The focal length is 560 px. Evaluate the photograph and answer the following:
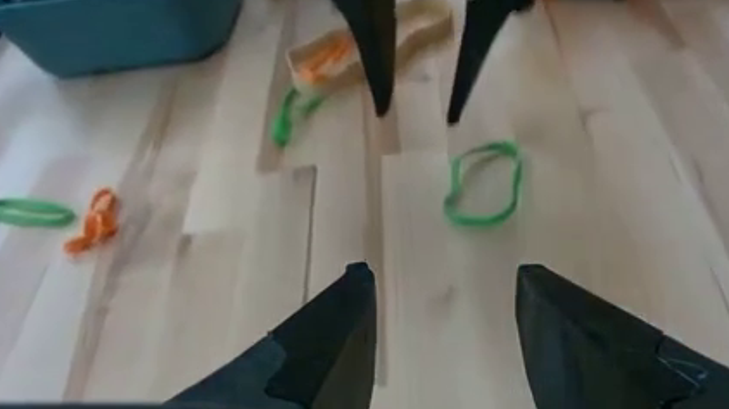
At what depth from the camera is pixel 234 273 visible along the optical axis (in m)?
0.335

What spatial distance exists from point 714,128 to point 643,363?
322 mm

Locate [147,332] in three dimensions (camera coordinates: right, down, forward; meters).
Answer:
(-0.121, 0.071, 0.321)

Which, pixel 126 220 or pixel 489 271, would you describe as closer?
pixel 489 271

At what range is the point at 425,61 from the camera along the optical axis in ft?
1.398

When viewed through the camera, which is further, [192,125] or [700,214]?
[192,125]

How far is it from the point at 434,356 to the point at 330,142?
0.570ft

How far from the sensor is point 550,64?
1.290 ft

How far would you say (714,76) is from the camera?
13.83 inches

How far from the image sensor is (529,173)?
1.099ft

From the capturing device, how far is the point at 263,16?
0.517 m

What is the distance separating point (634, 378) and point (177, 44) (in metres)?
0.475

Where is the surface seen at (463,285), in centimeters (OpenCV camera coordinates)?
(5.3, 4.3, 29.6)

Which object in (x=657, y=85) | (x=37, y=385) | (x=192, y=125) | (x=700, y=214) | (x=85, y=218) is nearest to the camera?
(x=700, y=214)

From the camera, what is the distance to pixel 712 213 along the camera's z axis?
0.290 m

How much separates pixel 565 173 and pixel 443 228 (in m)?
0.082

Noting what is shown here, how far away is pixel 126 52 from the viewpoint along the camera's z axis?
482 mm

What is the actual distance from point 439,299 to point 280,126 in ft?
0.601

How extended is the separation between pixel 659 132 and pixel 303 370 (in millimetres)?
333

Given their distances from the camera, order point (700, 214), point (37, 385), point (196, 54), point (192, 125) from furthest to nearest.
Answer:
1. point (196, 54)
2. point (192, 125)
3. point (37, 385)
4. point (700, 214)

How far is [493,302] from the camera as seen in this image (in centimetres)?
28.6

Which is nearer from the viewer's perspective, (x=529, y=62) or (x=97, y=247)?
(x=97, y=247)

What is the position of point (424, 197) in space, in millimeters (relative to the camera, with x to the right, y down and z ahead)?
(37, -4, 341)
